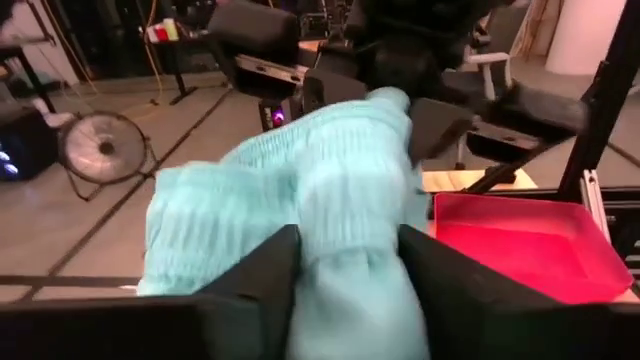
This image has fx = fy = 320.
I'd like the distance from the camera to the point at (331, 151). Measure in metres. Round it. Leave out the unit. 0.1
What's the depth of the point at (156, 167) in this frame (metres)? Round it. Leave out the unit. 2.8
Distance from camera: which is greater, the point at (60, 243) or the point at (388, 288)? point at (60, 243)
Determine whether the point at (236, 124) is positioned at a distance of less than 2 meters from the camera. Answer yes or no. no
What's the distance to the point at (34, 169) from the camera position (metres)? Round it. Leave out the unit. 2.8
